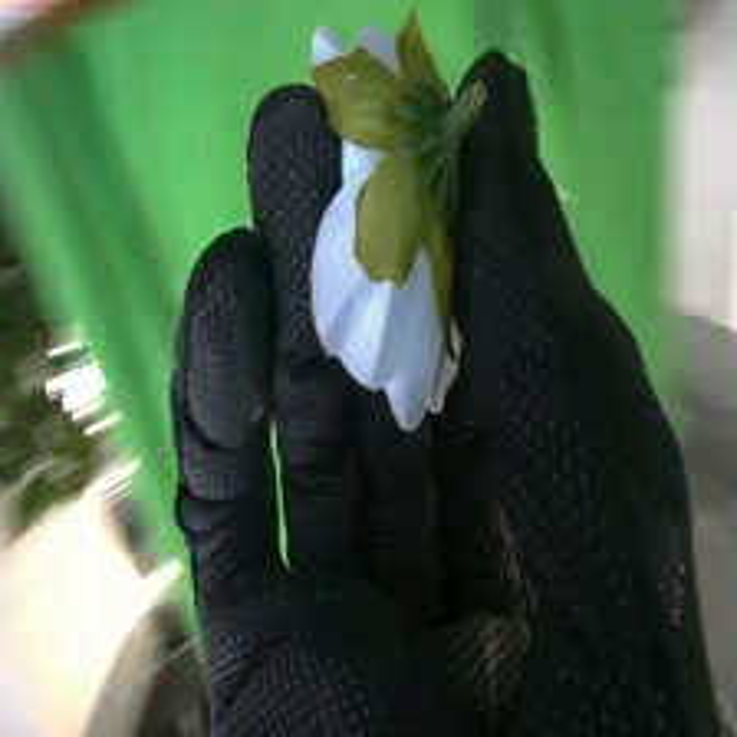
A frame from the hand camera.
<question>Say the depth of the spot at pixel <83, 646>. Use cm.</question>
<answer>285.8 centimetres</answer>
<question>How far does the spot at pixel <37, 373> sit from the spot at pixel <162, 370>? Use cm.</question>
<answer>186.4 centimetres</answer>
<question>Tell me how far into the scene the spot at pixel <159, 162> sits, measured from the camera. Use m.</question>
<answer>1.099 metres</answer>
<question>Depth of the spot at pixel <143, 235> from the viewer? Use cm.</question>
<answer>113.3 centimetres</answer>
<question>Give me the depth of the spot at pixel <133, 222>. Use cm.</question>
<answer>112.4 centimetres</answer>
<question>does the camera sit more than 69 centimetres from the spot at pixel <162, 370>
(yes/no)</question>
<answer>yes</answer>
